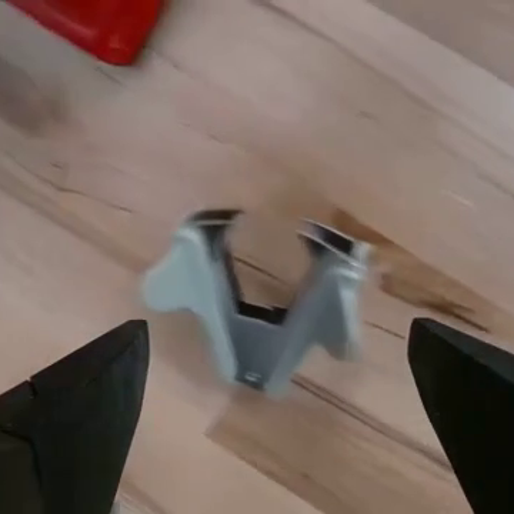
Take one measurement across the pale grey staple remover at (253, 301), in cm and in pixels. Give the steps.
Actual span ≈ 5.6 cm
Opposite edges: (143, 285), (359, 318)
Span in pixels = √((359 - 143)² + (318 - 285)²) = 219 px
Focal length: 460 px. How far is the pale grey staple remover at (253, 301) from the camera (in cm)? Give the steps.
Depth = focal length · actual span / span in pixels = 460 · 5.6 / 219 = 11.8 cm
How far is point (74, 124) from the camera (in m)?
0.13
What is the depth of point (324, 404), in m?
0.14
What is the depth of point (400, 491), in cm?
14.1
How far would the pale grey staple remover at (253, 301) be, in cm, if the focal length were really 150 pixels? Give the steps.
Depth = focal length · actual span / span in pixels = 150 · 5.6 / 219 = 3.8 cm
